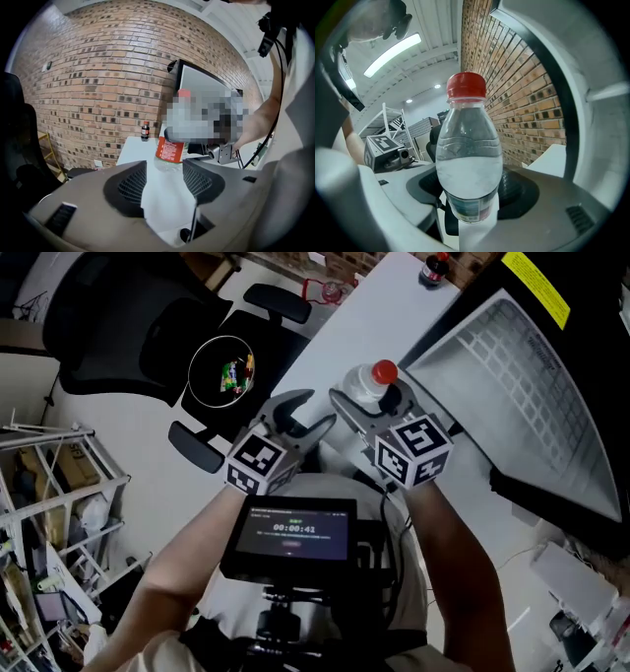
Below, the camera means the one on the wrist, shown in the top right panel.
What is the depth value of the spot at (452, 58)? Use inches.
Maybe 59.5 in.
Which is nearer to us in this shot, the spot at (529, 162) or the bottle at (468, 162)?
The bottle at (468, 162) is closest.
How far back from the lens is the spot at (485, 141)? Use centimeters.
The camera is 6.1 cm from the spot at (485, 141).
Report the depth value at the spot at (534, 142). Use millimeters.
The depth is 474 mm.
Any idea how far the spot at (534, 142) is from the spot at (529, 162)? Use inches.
~10.0 in
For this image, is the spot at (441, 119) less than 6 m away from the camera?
Yep
